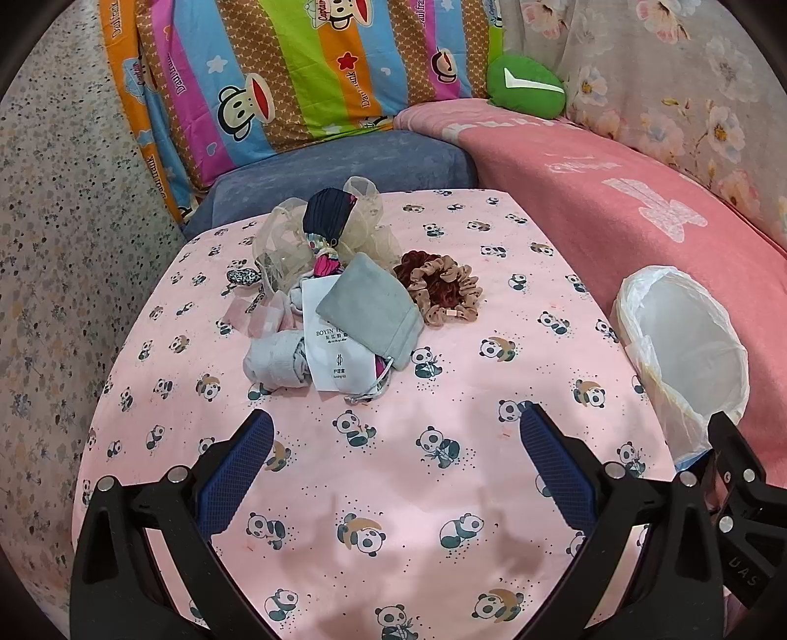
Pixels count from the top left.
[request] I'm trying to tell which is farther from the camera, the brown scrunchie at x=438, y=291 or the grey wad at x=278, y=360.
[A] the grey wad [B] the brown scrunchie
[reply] B
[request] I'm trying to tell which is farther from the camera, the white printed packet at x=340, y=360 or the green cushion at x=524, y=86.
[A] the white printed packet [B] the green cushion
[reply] B
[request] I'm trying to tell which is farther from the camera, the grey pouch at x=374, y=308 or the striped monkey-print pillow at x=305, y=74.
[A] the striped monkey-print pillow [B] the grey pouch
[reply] A
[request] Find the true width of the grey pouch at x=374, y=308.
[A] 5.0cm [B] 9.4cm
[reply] B
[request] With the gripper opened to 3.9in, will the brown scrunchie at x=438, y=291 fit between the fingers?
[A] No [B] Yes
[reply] B
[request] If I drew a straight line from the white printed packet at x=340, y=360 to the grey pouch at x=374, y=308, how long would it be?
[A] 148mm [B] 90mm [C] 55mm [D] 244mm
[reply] C
